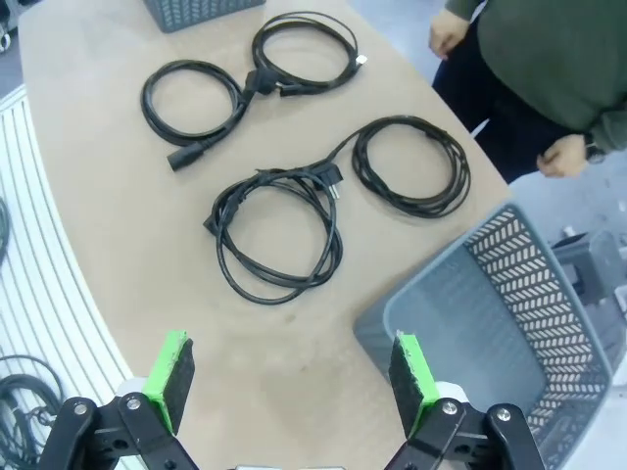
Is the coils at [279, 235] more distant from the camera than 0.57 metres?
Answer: No
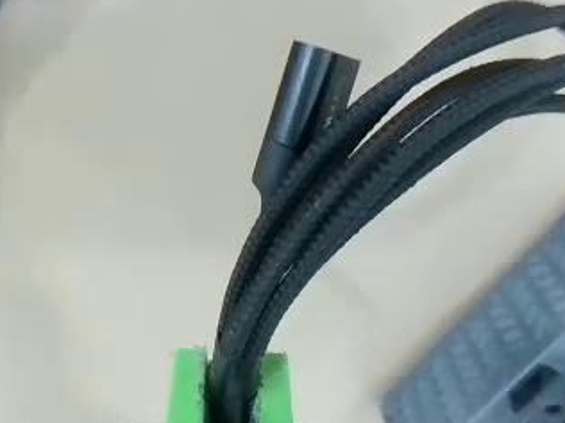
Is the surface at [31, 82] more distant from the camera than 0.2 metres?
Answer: Yes
